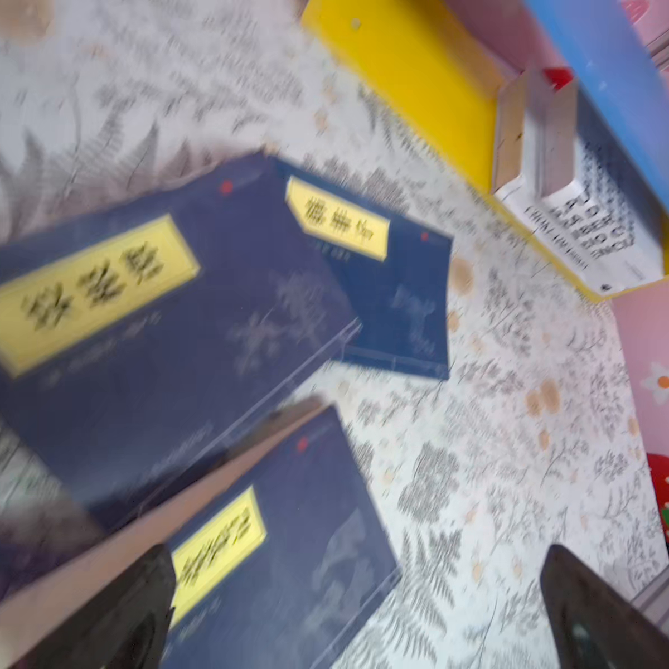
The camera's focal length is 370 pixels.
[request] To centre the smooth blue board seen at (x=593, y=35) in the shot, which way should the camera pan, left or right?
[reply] right
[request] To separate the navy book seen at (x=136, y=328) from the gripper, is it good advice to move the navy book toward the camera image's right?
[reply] no
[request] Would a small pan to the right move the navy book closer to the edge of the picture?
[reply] yes
